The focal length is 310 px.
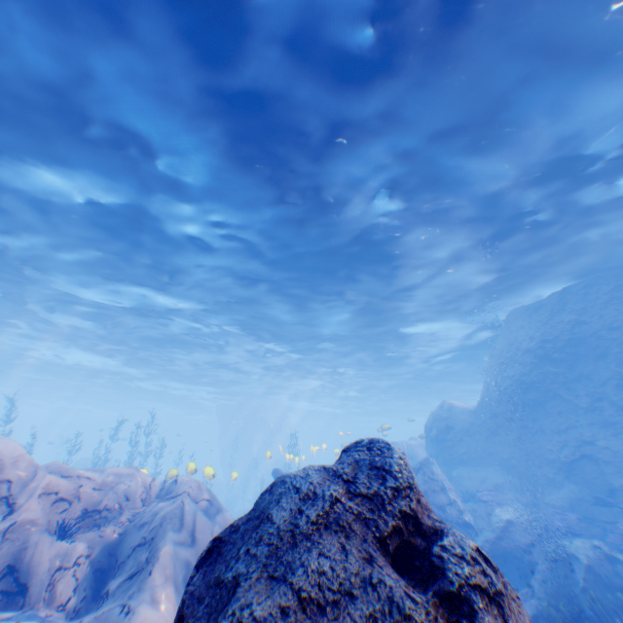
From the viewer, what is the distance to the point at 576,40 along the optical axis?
6516 mm

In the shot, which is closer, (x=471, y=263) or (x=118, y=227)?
(x=118, y=227)

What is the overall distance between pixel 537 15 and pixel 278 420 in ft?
153

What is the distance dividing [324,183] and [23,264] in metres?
15.0

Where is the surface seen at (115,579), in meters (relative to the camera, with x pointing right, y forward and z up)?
(-3.89, 6.17, -5.31)

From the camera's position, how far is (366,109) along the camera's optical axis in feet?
26.0

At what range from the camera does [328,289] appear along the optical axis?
16016 mm

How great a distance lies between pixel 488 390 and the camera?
16.9m

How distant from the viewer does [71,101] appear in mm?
7965

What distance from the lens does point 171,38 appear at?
6.71 meters

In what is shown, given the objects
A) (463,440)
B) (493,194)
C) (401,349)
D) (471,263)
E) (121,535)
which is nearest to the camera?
(121,535)

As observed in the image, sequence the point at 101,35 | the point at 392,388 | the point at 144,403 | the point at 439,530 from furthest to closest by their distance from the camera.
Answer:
1. the point at 144,403
2. the point at 392,388
3. the point at 101,35
4. the point at 439,530

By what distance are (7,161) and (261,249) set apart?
8363 millimetres

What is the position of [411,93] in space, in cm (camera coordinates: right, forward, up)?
(242, 755, 527)

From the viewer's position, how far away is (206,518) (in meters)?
7.67

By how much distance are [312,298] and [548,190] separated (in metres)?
10.7

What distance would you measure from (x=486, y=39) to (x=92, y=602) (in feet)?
45.6

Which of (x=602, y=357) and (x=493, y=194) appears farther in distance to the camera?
(x=602, y=357)

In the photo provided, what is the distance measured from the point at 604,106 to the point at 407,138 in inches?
184

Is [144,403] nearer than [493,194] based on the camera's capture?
No

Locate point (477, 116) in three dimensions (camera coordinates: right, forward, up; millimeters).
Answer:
(4248, 7973, 4995)

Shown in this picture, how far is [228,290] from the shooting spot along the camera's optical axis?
53.9ft

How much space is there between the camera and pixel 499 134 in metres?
8.39
